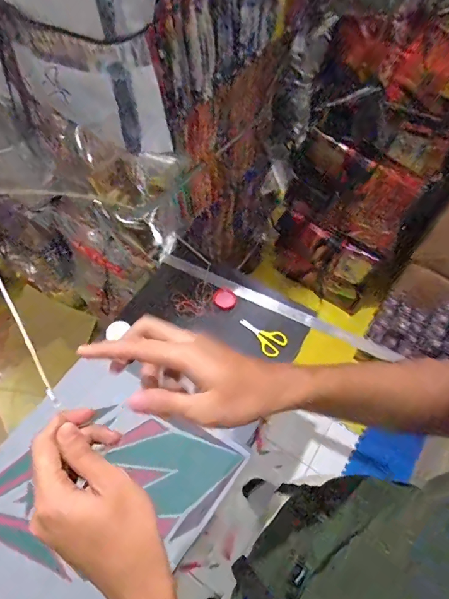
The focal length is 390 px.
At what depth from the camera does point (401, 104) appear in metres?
0.981

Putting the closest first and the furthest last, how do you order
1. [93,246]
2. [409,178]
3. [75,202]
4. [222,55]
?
[222,55], [75,202], [93,246], [409,178]

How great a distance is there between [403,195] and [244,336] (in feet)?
2.768

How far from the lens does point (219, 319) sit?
922 mm

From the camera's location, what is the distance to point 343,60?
0.798 metres

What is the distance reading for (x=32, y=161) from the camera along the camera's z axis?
93.7cm

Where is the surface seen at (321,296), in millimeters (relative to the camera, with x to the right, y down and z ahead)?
(453, -16, 1814)

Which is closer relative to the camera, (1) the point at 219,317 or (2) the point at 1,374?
(1) the point at 219,317

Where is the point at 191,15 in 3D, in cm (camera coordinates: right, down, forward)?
(-6.0, -51.1, 70.2)

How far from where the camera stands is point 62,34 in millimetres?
597

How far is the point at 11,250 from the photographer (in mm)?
1375

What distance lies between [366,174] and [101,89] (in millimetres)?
975

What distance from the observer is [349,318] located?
5.963 feet

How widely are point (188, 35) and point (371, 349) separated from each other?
748mm

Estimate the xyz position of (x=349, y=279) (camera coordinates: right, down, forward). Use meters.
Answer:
(0.532, -0.087, 1.659)

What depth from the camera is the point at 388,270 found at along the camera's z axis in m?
1.653

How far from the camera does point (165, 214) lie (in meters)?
0.967

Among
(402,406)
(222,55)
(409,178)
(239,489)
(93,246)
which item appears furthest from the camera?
(239,489)

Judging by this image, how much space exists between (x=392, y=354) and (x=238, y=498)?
824mm

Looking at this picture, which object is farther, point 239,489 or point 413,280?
point 413,280

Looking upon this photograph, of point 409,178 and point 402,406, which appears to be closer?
point 402,406

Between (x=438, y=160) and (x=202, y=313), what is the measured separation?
83.3 cm

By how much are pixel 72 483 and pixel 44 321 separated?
53.01 inches
